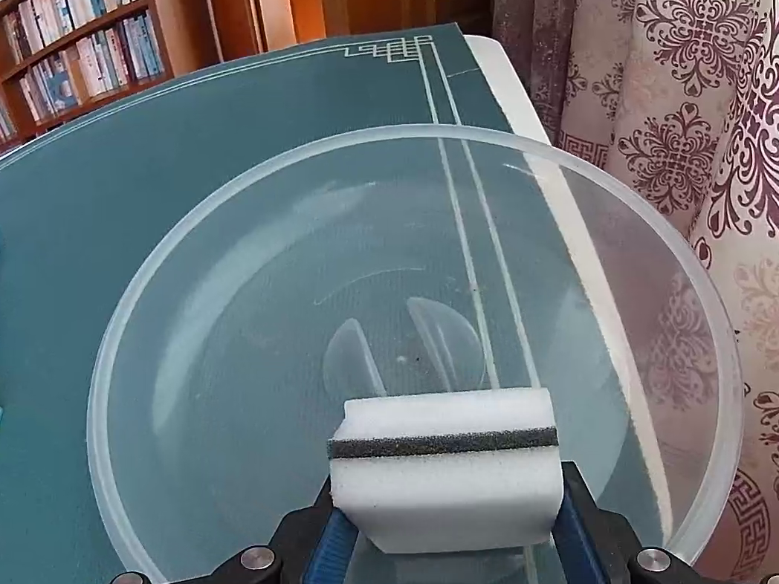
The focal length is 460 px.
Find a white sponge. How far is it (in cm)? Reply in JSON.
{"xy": [445, 472], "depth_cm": 9.6}
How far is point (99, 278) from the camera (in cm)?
20.1
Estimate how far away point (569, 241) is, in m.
0.197
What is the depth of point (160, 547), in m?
0.107
